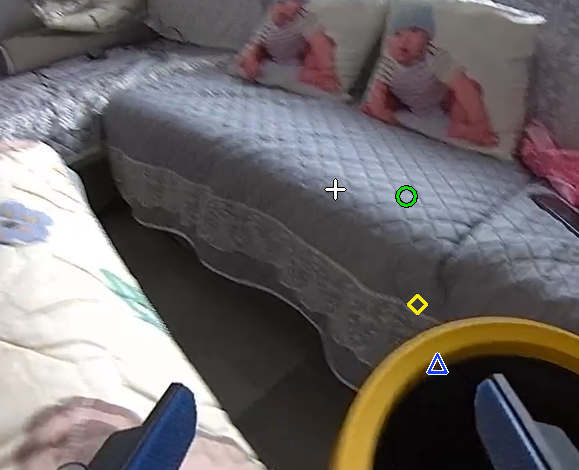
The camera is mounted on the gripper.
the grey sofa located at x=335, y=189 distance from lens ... 65.2 centimeters
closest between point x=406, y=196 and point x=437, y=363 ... point x=437, y=363
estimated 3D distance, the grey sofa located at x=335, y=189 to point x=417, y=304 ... 20.9 centimeters
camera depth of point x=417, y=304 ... 57.8 centimeters
